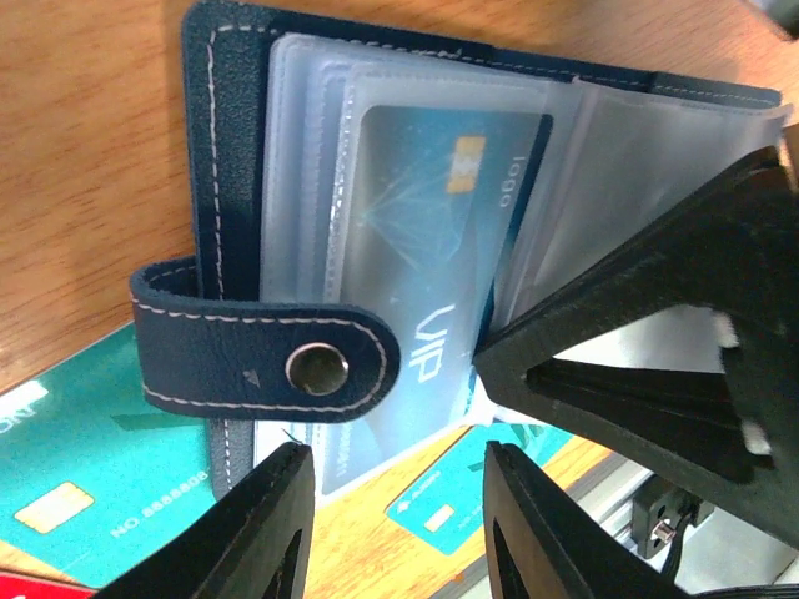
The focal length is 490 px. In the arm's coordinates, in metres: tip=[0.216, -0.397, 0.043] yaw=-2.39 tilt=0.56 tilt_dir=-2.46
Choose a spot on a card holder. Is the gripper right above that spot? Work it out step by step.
Card holder: at (217, 348)
Spot straight below the gripper: (354, 411)
Error right in the picture ≈ -0.027 m
Error up in the picture ≈ 0.032 m
Picture right, in the arm's axes = (cos(yaw), sin(yaw)) = (cos(-2.39), sin(-2.39)) = (-0.731, -0.683)
Picture up, in the arm's axes = (-sin(yaw), cos(yaw)) = (0.683, -0.731)
Move = error right × picture right + error up × picture up = -0.027 × (-0.731, -0.683) + 0.032 × (0.683, -0.731) = (0.042, -0.005) m
New position = tip + move = (0.216, -0.397) + (0.042, -0.005) = (0.258, -0.402) m
Length of the move = √(0.042² + (-0.005)²) = 0.042 m
Lined up (within 0.02 m)? 0.042 ≥ 0.02, so no
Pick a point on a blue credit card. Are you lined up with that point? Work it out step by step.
Blue credit card: at (440, 508)
Spot straight below the gripper: (354, 411)
Error right in the picture ≈ 0.036 m
Error up in the picture ≈ -0.071 m
Picture right, in the arm's axes = (cos(yaw), sin(yaw)) = (cos(-2.39), sin(-2.39)) = (-0.731, -0.683)
Picture up, in the arm's axes = (-sin(yaw), cos(yaw)) = (0.683, -0.731)
Move = error right × picture right + error up × picture up = 0.036 × (-0.731, -0.683) + (-0.071) × (0.683, -0.731) = (-0.075, 0.027) m
New position = tip + move = (0.216, -0.397) + (-0.075, 0.027) = (0.141, -0.370) m
Length of the move = √((-0.075)² + 0.027²) = 0.080 m
Lined up (within 0.02 m)? 0.080 ≥ 0.02, so no
